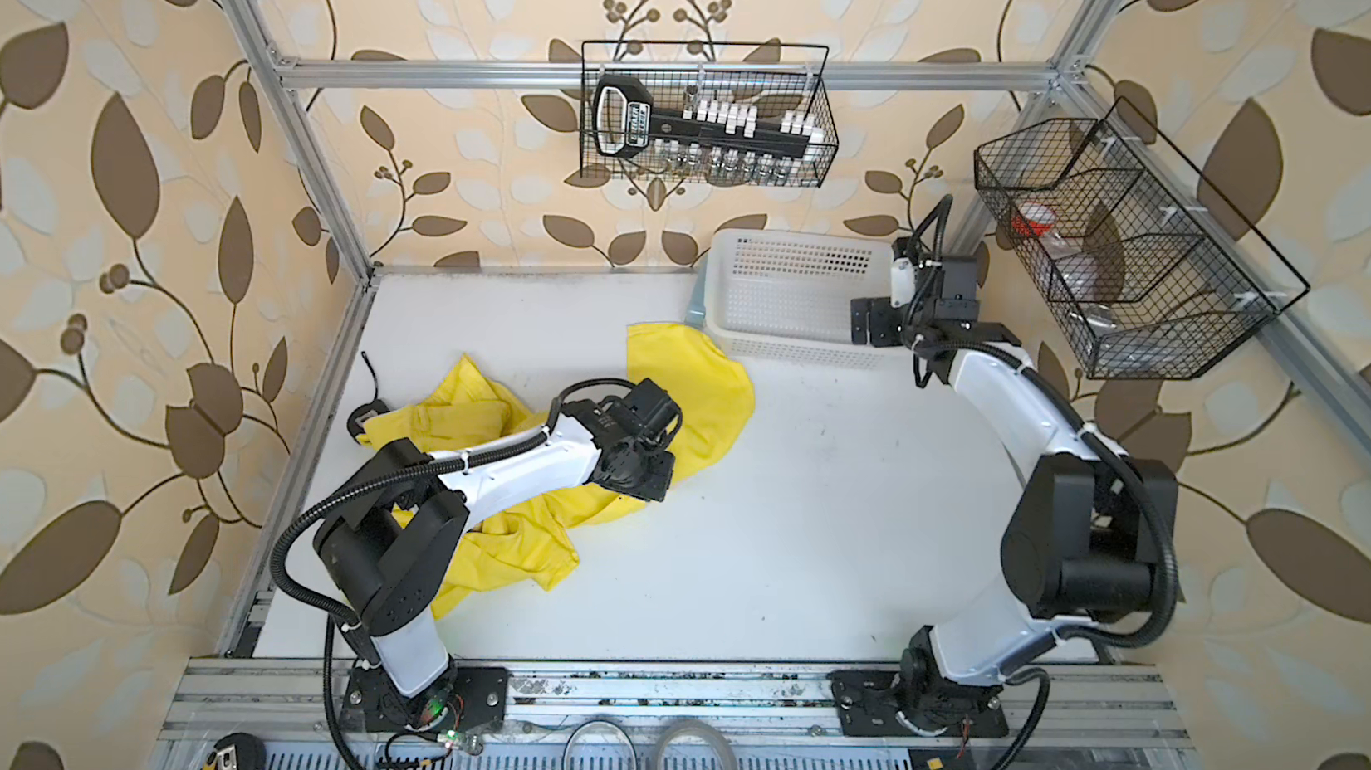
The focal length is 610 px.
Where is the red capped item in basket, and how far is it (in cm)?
(1035, 219), 82.1 cm
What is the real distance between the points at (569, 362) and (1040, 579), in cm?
76.0
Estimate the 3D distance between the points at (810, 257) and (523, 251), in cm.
56.1
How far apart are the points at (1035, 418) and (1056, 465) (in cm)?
6.9
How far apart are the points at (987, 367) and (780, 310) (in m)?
0.58
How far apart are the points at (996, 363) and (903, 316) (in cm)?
19.7
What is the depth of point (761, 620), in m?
0.82
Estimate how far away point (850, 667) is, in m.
0.79
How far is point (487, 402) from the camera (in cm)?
99.0
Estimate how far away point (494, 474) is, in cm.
52.0
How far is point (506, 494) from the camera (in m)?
0.53
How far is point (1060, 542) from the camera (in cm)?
46.6
